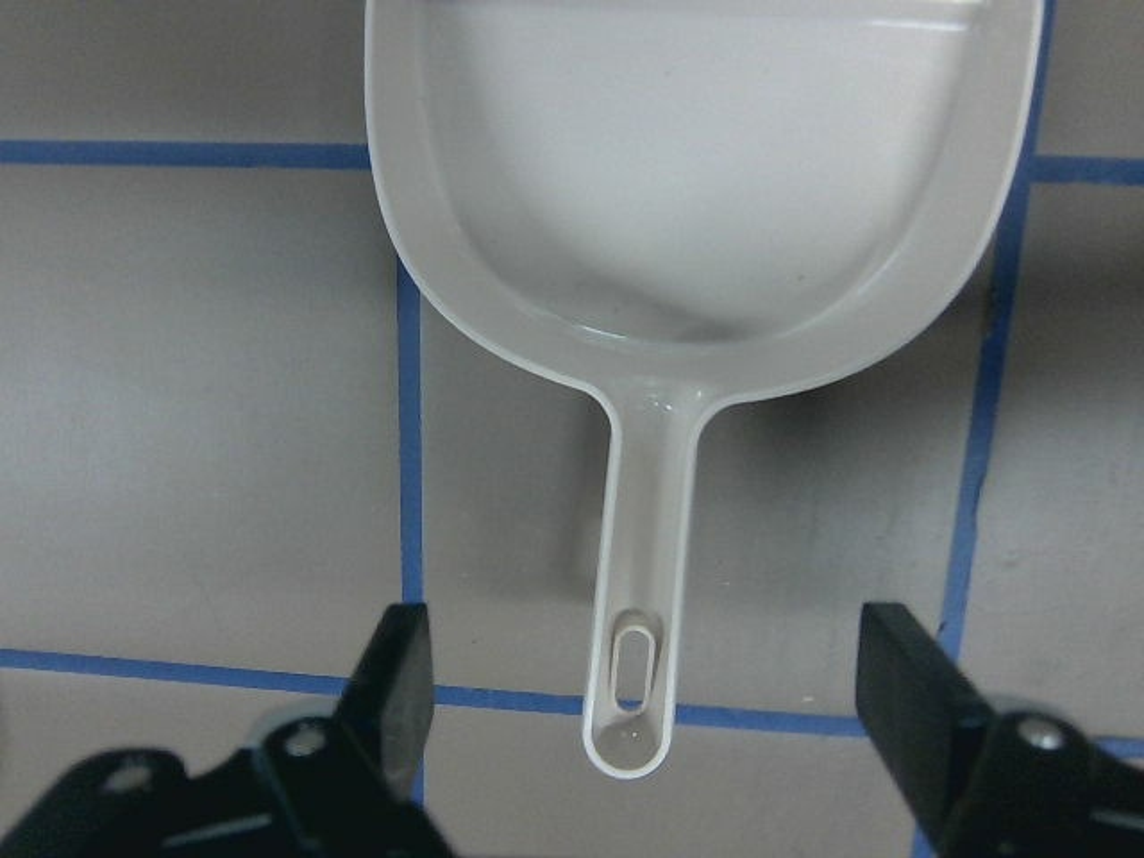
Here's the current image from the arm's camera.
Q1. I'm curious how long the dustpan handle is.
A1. 5.0 in.

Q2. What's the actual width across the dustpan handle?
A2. 1.1 in.

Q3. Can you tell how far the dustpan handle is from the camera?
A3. 11.0 in.

